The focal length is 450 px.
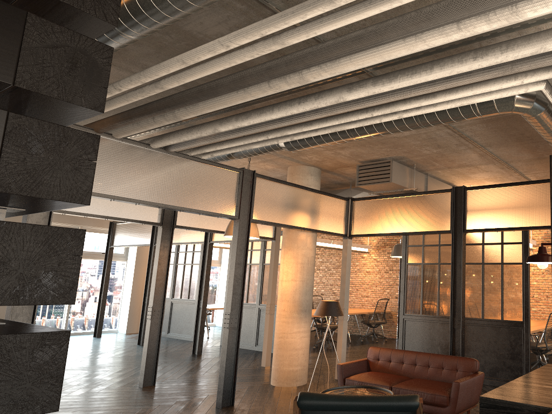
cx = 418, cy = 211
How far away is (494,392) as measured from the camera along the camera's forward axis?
2502 mm

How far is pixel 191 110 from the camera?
3546 mm

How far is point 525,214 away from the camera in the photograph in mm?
5577

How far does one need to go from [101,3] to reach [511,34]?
2301 millimetres

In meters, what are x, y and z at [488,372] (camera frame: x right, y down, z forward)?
(1.04, 2.37, 6.58)

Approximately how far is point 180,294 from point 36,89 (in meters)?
10.5

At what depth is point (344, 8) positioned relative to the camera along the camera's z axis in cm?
227

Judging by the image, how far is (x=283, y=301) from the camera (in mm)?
6281

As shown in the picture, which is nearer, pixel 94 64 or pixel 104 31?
pixel 94 64

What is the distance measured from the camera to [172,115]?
3.68 meters

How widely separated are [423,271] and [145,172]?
4.31 meters

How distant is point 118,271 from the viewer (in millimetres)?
11788

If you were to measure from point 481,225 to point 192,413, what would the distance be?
3923mm

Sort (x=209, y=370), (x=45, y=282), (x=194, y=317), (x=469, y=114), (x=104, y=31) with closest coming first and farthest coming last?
(x=45, y=282)
(x=104, y=31)
(x=469, y=114)
(x=209, y=370)
(x=194, y=317)

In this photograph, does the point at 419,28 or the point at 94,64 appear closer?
the point at 94,64

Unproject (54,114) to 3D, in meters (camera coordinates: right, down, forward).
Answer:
(-1.52, -0.41, 1.88)

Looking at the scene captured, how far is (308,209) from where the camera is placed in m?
6.34

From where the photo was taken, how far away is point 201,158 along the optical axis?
16.2ft

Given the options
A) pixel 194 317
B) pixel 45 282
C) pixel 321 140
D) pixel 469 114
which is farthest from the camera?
pixel 194 317

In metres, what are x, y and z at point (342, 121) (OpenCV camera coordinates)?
(-0.63, -0.75, 3.69)

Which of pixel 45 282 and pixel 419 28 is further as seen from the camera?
pixel 419 28

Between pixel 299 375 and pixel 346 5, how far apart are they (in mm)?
5051

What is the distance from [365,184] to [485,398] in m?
4.40
